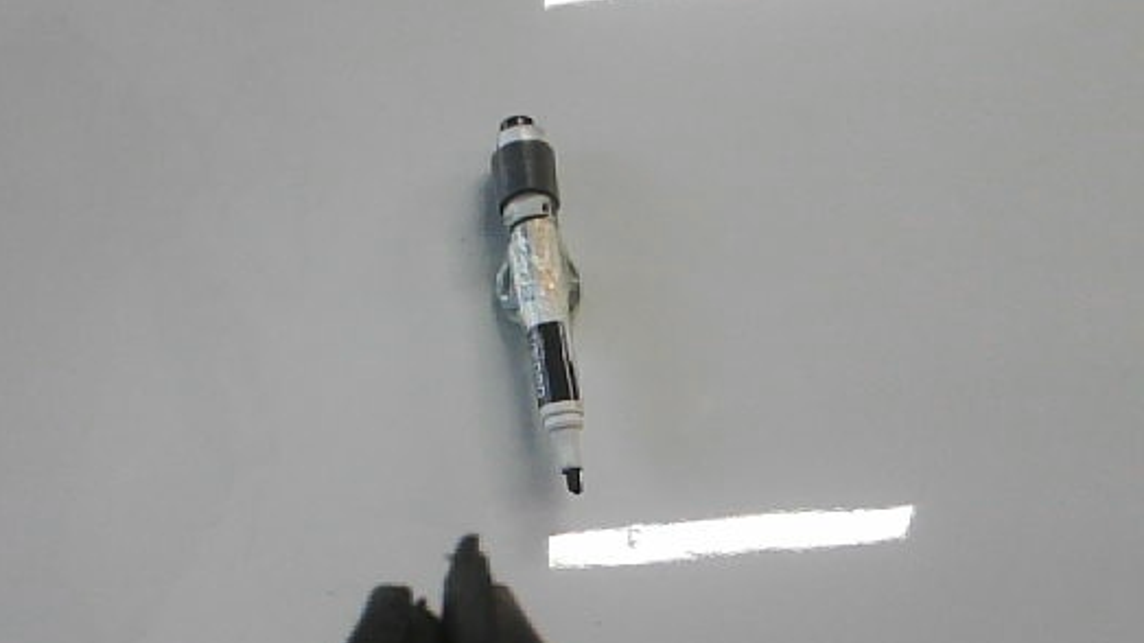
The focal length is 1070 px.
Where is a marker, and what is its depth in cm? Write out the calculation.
Pixel: (539, 281)
Edges: (531, 120), (543, 426)
Apparent span = sqrt((543 - 531)**2 + (426 - 120)**2) = 306 px
Physical span ~ 11.1 cm
Depth = focal length * physical span / apparent span = 1070 * 11.1 / 306 = 38.8 cm
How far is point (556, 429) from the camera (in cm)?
35.7
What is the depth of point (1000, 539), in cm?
36.6
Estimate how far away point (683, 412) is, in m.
0.38
